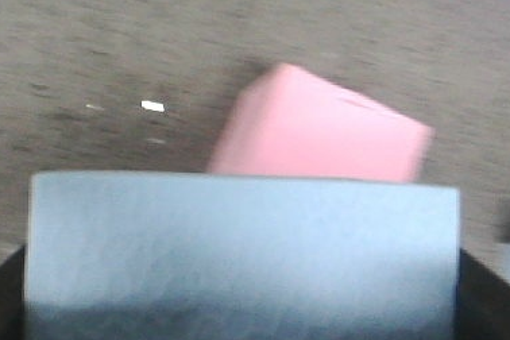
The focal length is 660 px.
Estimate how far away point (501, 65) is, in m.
0.34
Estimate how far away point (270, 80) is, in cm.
25.4
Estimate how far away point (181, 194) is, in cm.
9.1
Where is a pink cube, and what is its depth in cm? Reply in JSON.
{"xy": [294, 126], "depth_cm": 24.1}
